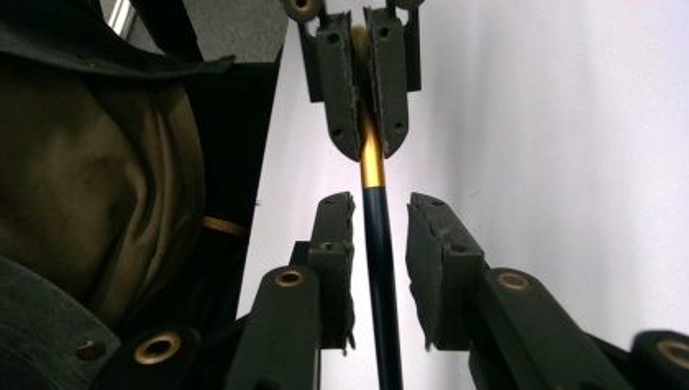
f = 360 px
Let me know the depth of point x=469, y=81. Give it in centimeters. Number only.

24

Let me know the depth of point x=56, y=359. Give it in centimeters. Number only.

26

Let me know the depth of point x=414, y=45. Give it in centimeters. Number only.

10

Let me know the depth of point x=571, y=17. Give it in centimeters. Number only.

25

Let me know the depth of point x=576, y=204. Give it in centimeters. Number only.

21

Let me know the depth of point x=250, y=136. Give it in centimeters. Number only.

38

